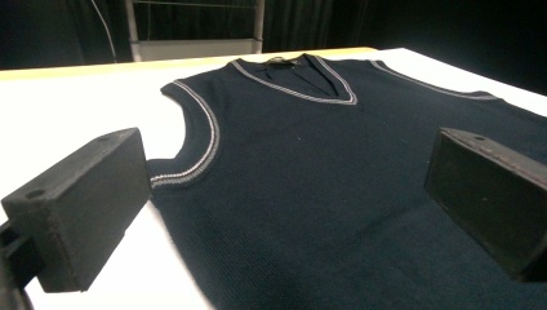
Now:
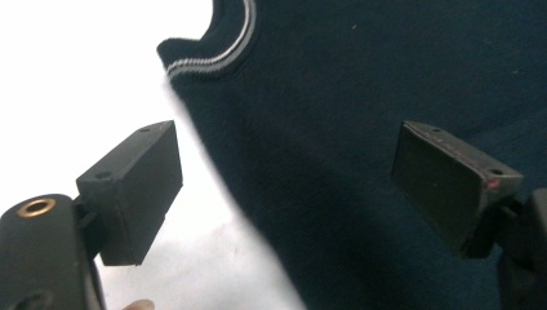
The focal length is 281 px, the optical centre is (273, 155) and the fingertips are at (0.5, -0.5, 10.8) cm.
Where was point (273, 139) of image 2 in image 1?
[233, 233]
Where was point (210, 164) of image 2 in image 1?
[181, 260]
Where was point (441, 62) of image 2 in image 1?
[370, 156]
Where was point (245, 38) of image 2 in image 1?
[211, 153]
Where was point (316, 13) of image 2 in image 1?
[267, 128]
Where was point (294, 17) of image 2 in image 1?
[251, 134]
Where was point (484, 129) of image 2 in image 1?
[408, 210]
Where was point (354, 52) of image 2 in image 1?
[299, 155]
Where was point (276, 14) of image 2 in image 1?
[236, 133]
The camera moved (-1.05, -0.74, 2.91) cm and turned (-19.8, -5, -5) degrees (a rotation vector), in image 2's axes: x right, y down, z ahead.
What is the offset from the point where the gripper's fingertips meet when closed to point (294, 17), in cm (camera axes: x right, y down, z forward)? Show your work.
Same point in image 1: (251, 134)
Lens distortion: small, but the point shifts too little to triangulate reliably
Depth by eye ≈ 20.2 cm
Right of the camera = (x - centre x) × depth / focal length = (294 - 273) × 20.2 / 281 = 1.5 cm
Down from the camera = (y - centre y) × depth / focal length = (17 - 155) × 20.2 / 281 = -9.9 cm
Offset = (right, down, depth) - fingertips = (1.5, -9.9, 20.2) - (0.5, -0.5, 10.8) = (1.0, -9.4, 9.4) cm
Between the fingers? no
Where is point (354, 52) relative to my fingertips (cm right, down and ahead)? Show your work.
Same point in image 1: (299, 155)
Lens distortion: small
With the camera's turn undone = (299, 155) rotated by (19.8, 5, 5) degrees = (331, 57)
Disparity in x = 331 - 354 = -23 px
Pixels from centre = 331 - 273 = 58 px
Depth = (focal length × move right - pixels from centre × move ahead) / disparity = (281 × (-1.05) - 58 × 2.91) / (-23) = (-295.05 - 168.78) / (-23) = -463.83 / (-23) = 20.2 cm
Right of the camera = (x - centre x) × depth / focal length = (354 - 273) × 20.2 / 281 = 5.8 cm
Down from the camera = (y - centre y) × depth / focal length = (52 - 155) × 20.2 / 281 = -7.4 cm
Offset = (right, down, depth) - fingertips = (5.8, -7.4, 20.2) - (0.5, -0.5, 10.8) = (5.3, -6.9, 9.4) cm
Between the fingers? no
